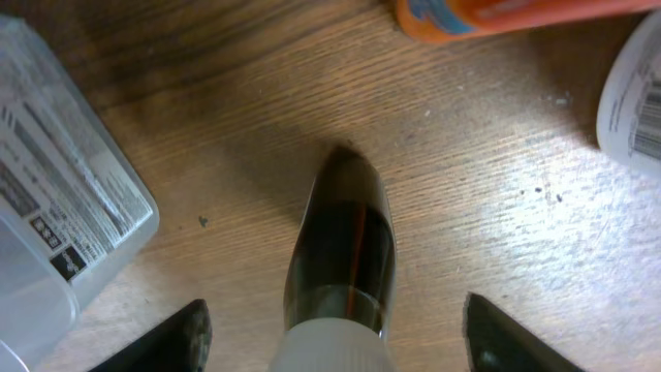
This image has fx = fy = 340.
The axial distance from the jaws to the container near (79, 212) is 1.5 inches.
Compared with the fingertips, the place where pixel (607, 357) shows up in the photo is lower.
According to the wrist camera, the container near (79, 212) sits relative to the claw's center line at 0.4 inches up.
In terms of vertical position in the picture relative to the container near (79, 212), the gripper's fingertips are further down.
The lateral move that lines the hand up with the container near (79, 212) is 3.7 inches left.
